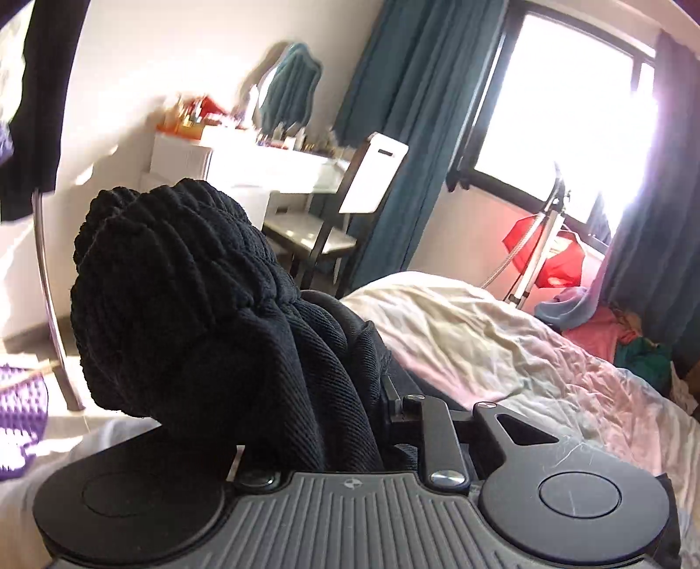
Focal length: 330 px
Question: I want to know how far point 372,187 is from the camera.
Answer: 1.367 m

Question: Tell me the depth offset from point 180,374 to point 348,223.
Answer: 1.815 m

Question: Which lies at a shorter distance from the camera: point 283,458 or point 541,311?
Answer: point 283,458

Question: Need depth of point 605,415 from the camera.
Answer: 0.491 m

Question: What depth would a depth sensor at the camera report for point 412,479?
Answer: 0.061 m

